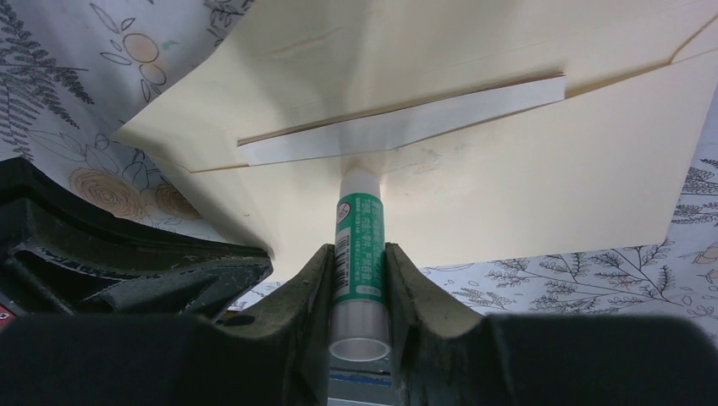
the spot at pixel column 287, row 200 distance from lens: 18 centimeters.
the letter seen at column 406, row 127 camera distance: 14 centimeters.
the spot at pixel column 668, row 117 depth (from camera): 13 centimeters.
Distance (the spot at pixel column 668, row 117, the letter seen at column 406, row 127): 9 centimeters.
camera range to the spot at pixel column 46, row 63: 14 centimeters.
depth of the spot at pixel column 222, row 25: 12 centimeters.
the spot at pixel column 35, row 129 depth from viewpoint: 17 centimeters.
